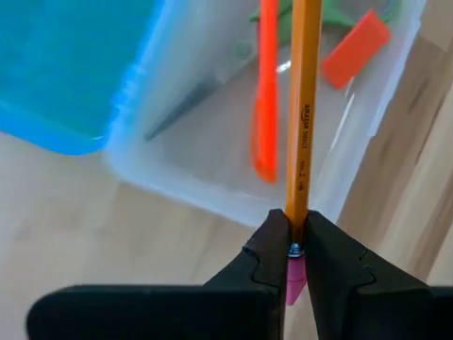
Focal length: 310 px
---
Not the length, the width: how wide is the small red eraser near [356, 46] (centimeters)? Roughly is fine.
2
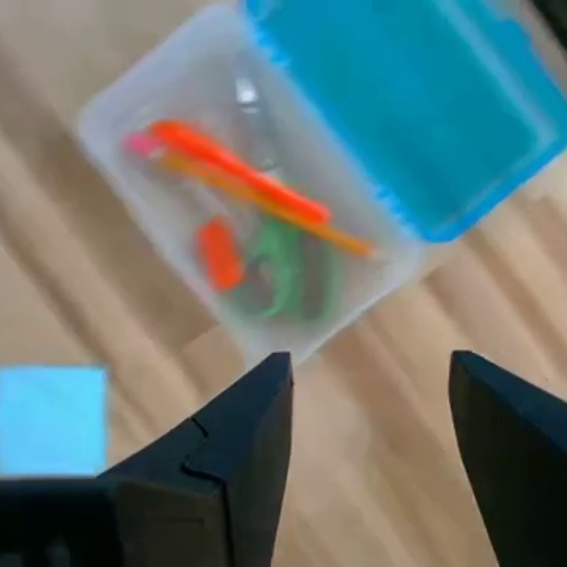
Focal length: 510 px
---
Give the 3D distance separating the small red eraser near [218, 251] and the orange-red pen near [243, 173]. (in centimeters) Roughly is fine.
6
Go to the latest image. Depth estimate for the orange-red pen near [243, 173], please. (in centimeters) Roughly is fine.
35
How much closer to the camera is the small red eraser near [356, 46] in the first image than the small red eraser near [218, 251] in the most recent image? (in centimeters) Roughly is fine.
17
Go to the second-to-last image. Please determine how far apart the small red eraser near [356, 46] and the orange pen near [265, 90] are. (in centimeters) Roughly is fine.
6
